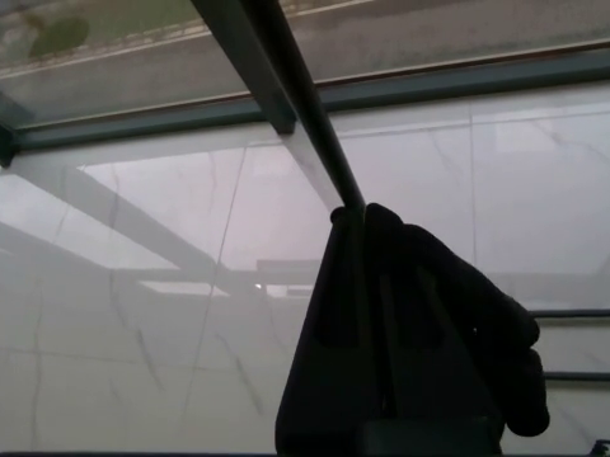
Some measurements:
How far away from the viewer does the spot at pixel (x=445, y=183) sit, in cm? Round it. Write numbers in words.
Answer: one hundred twenty centimetres
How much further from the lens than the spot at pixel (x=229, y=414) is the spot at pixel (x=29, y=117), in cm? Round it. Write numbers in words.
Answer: seventy-one centimetres
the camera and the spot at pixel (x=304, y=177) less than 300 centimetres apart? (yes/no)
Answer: yes
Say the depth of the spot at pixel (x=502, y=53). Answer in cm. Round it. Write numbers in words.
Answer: one hundred twenty-one centimetres
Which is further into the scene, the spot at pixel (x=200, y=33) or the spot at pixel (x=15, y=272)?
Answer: the spot at pixel (x=15, y=272)
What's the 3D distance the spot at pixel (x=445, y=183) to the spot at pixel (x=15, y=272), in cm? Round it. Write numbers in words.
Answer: one hundred sixty-two centimetres
